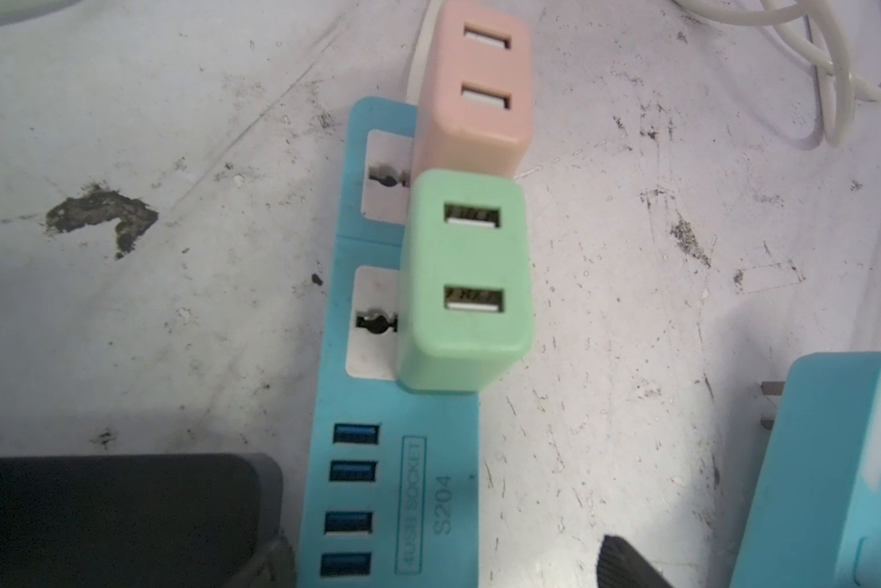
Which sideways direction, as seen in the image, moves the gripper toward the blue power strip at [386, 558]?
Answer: left
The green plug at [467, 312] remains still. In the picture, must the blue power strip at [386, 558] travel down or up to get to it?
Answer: up
